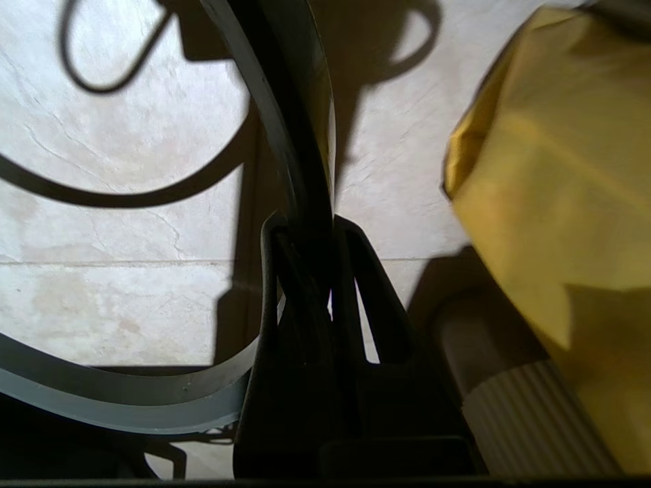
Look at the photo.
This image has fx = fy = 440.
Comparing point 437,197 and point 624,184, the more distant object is point 437,197.
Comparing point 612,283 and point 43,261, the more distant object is point 43,261.
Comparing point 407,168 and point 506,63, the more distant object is point 407,168.
